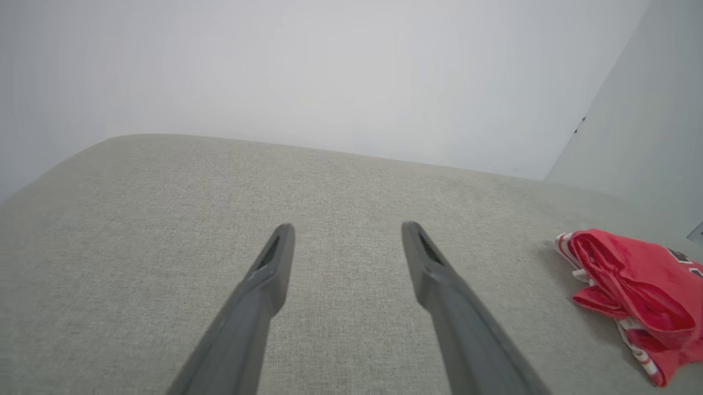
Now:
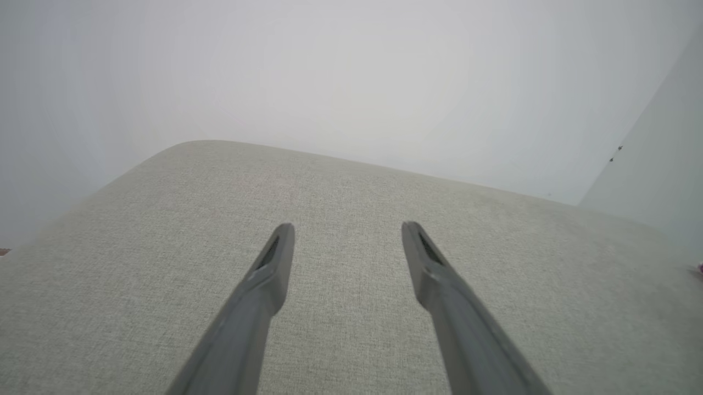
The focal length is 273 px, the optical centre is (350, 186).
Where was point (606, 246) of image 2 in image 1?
[577, 224]
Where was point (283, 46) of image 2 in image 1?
[219, 20]
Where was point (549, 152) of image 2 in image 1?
[515, 126]
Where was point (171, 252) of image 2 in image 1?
[64, 286]
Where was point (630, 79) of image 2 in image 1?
[594, 47]
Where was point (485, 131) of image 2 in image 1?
[450, 108]
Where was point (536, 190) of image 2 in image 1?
[504, 166]
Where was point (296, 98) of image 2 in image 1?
[241, 80]
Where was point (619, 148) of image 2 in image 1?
[583, 119]
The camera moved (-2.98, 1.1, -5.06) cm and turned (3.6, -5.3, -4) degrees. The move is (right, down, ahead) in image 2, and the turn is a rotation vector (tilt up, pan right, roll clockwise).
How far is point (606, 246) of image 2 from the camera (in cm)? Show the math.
Match in image 1: (577, 224)
Lens distortion: too large to triangulate
Estimated depth ≈ 40.7 cm
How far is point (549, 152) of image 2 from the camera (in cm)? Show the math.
Match in image 1: (515, 126)
Lens distortion: small
Corrected for the turn = (515, 126) rotated by (-3.6, 5.3, 4) degrees = (553, 154)
Parallax in x = 553 - 549 = 4 px, too small to triangulate
Estimated depth ≈ 70.6 cm
